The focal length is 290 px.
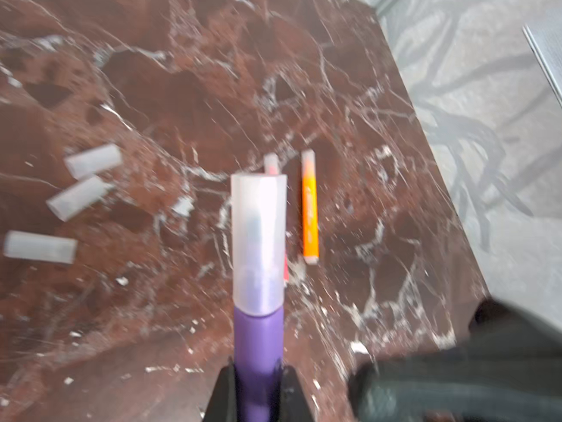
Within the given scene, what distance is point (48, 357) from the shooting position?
169 mm

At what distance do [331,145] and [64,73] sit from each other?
316 mm

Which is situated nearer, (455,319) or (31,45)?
(31,45)

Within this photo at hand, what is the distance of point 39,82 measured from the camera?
214 millimetres

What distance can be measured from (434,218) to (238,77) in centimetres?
41.7

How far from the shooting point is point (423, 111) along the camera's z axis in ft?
2.323

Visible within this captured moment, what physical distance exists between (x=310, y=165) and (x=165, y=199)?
7.22 inches

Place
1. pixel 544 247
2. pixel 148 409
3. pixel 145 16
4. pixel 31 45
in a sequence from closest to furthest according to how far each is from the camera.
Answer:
pixel 148 409
pixel 31 45
pixel 145 16
pixel 544 247

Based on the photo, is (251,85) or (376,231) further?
(376,231)

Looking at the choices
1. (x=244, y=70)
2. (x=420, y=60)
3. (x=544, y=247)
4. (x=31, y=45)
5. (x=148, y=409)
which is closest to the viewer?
(x=148, y=409)

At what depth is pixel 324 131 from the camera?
424 mm

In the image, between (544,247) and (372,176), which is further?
(544,247)

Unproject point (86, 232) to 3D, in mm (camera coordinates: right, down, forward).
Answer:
(-144, 15, 203)

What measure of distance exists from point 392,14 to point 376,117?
1.175 ft

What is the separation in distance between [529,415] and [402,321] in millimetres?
333

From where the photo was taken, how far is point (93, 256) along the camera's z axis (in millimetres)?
201

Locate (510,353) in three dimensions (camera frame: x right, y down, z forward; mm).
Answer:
(80, 47, 107)

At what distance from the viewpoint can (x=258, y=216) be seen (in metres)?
0.076

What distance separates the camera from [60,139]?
211 mm

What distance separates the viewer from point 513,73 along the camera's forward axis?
0.589 meters

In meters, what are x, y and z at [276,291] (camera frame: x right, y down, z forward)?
(-0.002, 0.021, 0.081)

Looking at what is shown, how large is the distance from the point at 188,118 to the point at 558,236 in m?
0.680

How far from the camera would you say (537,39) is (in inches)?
19.00
